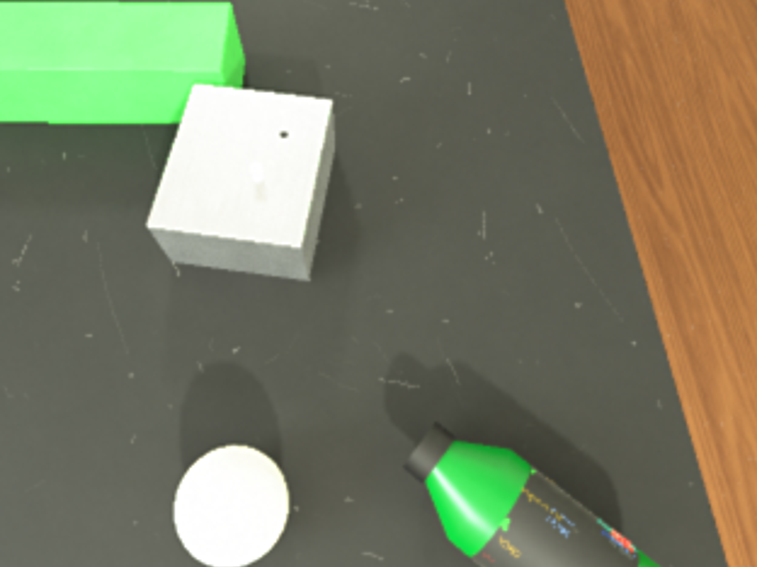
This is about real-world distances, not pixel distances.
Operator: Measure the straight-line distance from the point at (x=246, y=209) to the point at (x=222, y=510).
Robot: Approximately 6 inches
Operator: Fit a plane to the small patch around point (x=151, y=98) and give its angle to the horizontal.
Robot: Approximately 90 degrees
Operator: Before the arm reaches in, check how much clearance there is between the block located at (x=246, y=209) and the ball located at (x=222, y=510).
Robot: Approximately 4 inches
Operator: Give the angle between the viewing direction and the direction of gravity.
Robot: Approximately 21 degrees
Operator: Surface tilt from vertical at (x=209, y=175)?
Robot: Approximately 90 degrees
